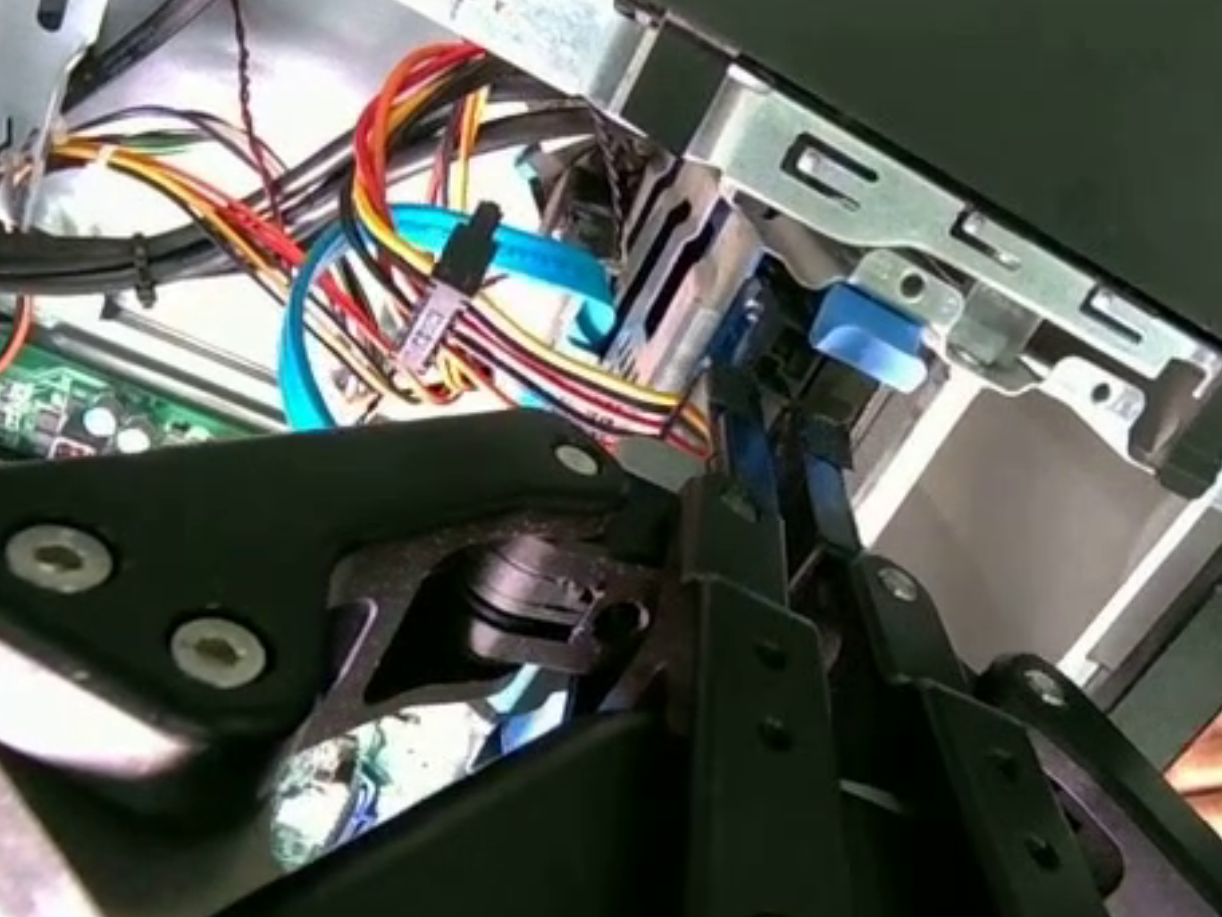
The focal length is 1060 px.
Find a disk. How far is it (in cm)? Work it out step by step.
Position in the image: (861, 331)
Endpoints: (817, 308), (925, 368)
Size in pixels = √((925 - 817)² + (368 - 308)²) = 124 px
True size ≈ 1.8 cm
Distance = focal length × true size / size in pixels = 1060 × 1.8 / 124 = 15.4 cm
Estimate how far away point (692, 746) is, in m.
0.079
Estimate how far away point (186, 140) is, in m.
0.254
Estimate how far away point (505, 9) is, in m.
0.118
